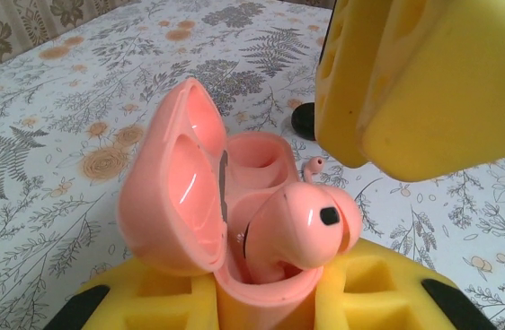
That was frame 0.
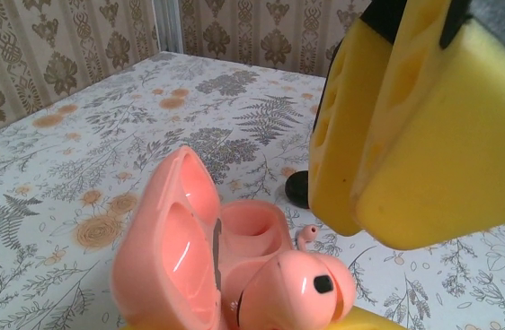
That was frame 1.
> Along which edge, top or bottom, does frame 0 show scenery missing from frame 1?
Bottom.
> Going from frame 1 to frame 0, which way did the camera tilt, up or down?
Down.
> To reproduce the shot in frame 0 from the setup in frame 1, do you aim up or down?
Down.
